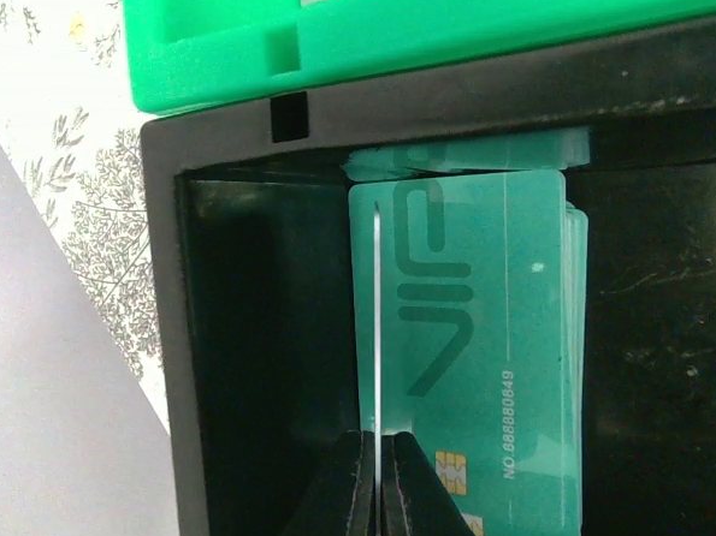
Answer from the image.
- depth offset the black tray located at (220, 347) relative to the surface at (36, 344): -16.0 cm.
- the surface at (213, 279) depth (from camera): 10.0 cm.
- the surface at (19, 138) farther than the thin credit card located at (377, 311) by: 12.5 cm.
